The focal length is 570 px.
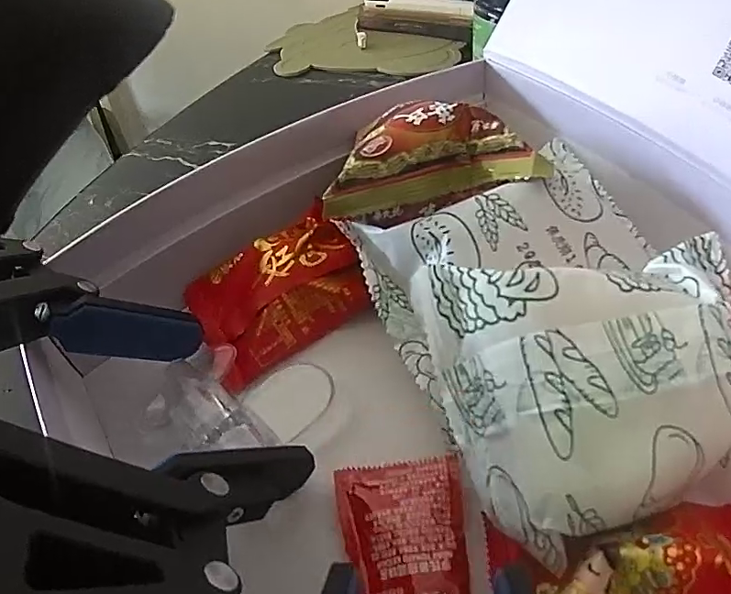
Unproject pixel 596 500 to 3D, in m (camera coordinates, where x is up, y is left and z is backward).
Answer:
(-0.046, -0.054, -0.117)

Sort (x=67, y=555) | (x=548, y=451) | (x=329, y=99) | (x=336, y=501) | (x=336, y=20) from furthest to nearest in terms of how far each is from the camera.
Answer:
(x=336, y=20)
(x=329, y=99)
(x=336, y=501)
(x=548, y=451)
(x=67, y=555)

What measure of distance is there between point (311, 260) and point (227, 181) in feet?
0.15

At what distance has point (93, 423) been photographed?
0.18 meters

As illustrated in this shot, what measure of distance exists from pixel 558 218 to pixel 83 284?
0.494 feet

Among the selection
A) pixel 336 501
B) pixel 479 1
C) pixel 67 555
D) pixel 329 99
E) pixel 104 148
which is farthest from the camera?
pixel 104 148

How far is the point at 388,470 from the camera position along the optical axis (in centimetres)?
16.1

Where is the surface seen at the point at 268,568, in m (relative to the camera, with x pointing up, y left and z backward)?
(-0.079, 0.031, -0.152)

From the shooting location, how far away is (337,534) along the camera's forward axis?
0.16 metres

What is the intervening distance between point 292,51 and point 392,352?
0.32 meters

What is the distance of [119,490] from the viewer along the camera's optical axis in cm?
9.8

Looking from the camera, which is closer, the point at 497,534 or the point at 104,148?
the point at 497,534

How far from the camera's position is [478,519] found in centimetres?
15.1

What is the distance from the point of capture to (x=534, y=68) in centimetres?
22.7

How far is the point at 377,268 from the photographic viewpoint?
0.619 feet

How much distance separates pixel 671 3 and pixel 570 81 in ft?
0.18

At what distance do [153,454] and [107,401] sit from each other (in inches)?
1.39

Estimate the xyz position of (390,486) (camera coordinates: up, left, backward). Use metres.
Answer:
(-0.055, -0.007, -0.158)

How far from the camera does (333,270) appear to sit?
0.672 feet

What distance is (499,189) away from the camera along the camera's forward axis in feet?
0.58

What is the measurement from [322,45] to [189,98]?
36.7cm

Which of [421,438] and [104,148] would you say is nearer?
[421,438]

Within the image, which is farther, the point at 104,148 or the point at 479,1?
the point at 104,148
